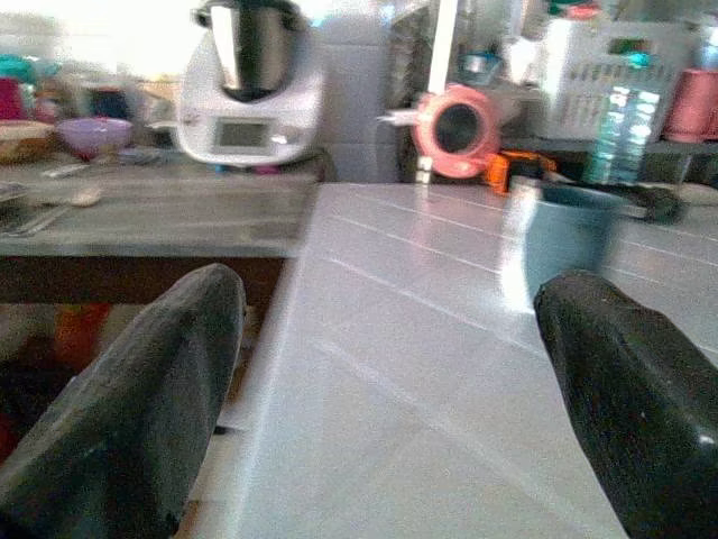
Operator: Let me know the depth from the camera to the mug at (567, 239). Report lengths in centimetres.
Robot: 32.7
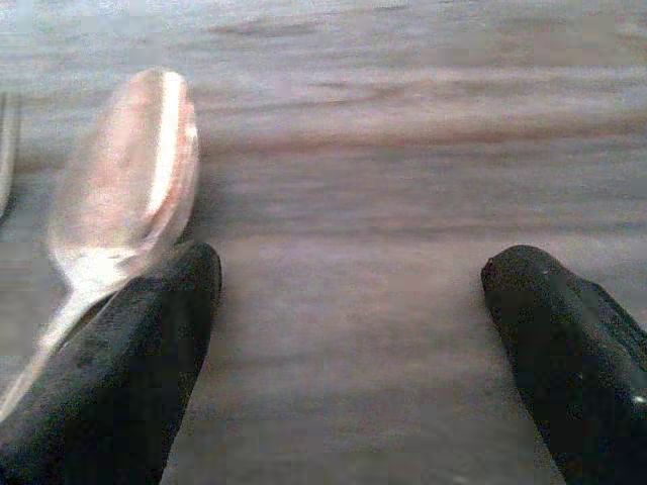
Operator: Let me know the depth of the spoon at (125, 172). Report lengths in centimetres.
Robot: 10.9
